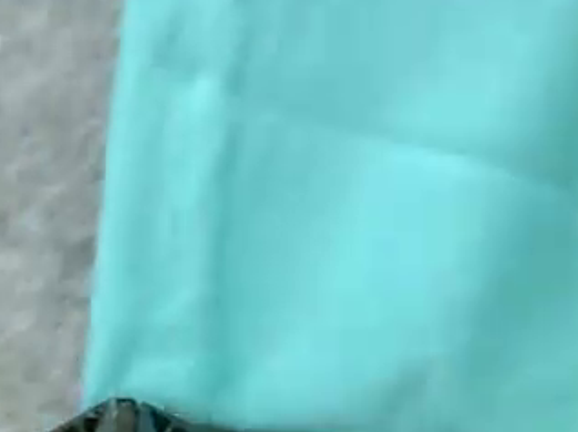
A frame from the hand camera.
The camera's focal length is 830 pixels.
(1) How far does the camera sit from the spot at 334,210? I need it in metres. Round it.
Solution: ~0.13 m
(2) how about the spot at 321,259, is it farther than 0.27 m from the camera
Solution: No
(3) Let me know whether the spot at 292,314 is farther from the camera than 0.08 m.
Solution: Yes
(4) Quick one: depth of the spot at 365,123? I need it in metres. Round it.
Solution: ~0.13 m
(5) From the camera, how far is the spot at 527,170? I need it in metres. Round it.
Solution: ~0.13 m
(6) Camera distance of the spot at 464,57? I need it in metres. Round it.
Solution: ~0.13 m
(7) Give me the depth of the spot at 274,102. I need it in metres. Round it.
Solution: ~0.13 m
